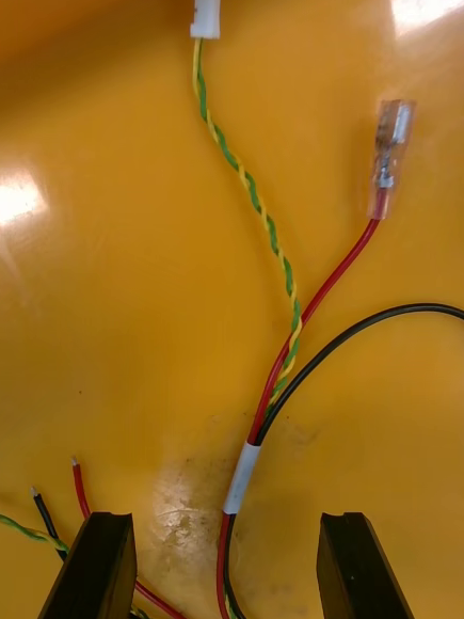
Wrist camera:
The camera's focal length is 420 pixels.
**Depth of pixel column 26, row 496 minus depth of pixel column 376, row 97?**
0.027 metres

**How far off is pixel column 154, row 576 from whoever took this picture?**
0.126 metres

**Depth reading at pixel column 107, row 221?**
0.098 metres

**Estimate depth: pixel column 462, row 381.**
0.109 metres

**What's the straight distance from pixel column 341, row 364 over to pixel column 154, row 576?**
0.088 metres

**what is distance of pixel column 86, row 352 to the camera**
0.106 metres

